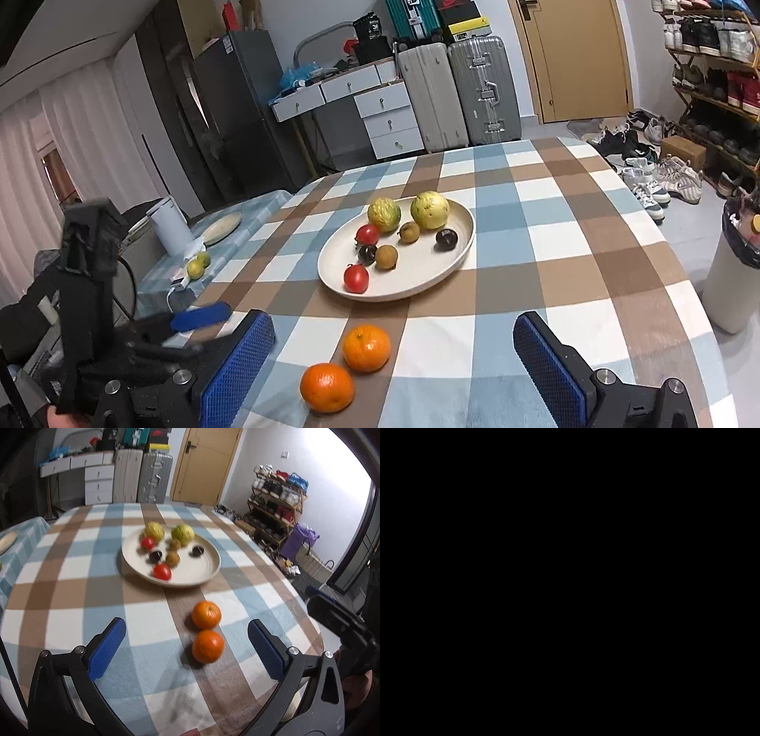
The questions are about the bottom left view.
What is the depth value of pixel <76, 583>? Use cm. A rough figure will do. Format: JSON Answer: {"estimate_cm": 20}
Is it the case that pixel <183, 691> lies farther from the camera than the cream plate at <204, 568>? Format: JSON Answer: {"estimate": false}
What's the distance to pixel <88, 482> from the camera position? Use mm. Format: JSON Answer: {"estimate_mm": 1105}
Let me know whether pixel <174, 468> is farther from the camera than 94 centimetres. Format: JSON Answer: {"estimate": true}
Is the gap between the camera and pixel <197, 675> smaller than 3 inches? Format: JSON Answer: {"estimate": false}
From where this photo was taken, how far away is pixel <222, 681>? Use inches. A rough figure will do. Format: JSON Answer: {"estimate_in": 6}
